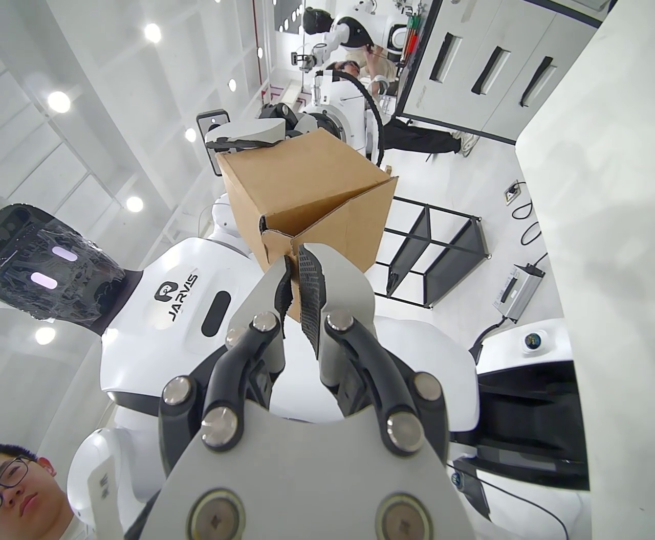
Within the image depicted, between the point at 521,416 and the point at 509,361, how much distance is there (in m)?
0.16

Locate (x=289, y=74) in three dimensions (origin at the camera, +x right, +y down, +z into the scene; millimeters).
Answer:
(-868, -5183, 6512)

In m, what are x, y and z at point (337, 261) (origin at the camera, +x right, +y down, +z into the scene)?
(0.007, -0.001, 0.108)

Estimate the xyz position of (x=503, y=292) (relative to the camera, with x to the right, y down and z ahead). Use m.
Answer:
(0.955, 0.145, 1.259)

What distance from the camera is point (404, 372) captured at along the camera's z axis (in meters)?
0.08

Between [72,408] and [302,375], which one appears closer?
[302,375]

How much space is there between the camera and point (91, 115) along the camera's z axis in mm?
3269

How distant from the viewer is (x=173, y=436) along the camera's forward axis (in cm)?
6.4

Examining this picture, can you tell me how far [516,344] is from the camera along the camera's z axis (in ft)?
2.46

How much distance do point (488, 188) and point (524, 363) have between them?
1488 mm

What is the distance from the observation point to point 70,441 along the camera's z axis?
3600 mm

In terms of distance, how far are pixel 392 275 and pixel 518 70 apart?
151.6 centimetres

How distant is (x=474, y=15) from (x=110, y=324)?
1.03 metres

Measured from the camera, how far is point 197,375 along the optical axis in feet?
0.26

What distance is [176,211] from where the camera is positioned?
4408mm

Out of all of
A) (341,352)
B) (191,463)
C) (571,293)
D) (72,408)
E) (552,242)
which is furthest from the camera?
(72,408)

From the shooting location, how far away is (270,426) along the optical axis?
0.06 metres

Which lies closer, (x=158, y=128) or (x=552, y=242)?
(x=552, y=242)

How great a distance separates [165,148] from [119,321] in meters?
5.05

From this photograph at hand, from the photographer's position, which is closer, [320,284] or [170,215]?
[320,284]

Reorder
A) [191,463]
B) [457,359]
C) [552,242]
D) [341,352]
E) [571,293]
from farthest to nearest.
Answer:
[457,359], [552,242], [571,293], [341,352], [191,463]

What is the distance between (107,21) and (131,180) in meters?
2.25

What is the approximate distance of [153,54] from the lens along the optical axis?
373.5cm
